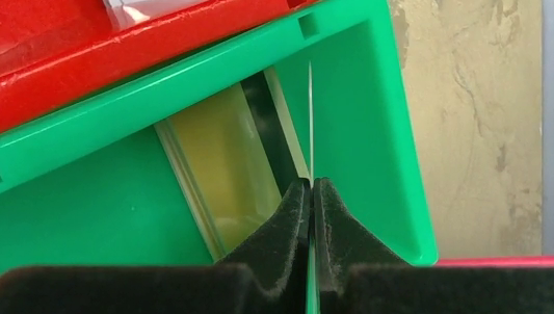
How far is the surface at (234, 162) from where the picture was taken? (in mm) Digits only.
205
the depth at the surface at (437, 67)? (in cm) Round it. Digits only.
29
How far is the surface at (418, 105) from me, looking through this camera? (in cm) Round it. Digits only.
29
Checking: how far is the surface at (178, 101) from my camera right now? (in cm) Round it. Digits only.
11
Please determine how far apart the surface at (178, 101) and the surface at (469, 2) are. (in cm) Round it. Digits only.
26
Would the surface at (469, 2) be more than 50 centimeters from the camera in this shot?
No
